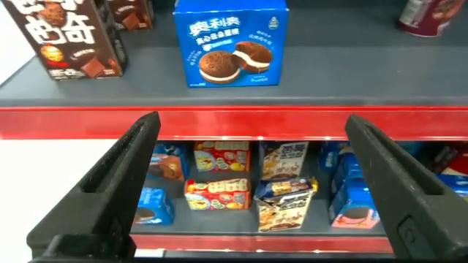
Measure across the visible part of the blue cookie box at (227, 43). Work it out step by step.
Real size ≈ 10.4 cm
Edge pixels: (179, 43), (284, 43)
Size in the image = 284 - 179 = 105 px
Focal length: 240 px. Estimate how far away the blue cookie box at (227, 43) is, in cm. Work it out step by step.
Distance = focal length × real size / size in the image = 240 × 10.4 / 105 = 23.8 cm
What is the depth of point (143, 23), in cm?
37.6
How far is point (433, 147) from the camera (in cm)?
60.7
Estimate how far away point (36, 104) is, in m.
0.26
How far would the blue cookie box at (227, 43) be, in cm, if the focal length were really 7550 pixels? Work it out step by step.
Distance = focal length × real size / size in the image = 7550 × 10.4 / 105 = 747.8 cm
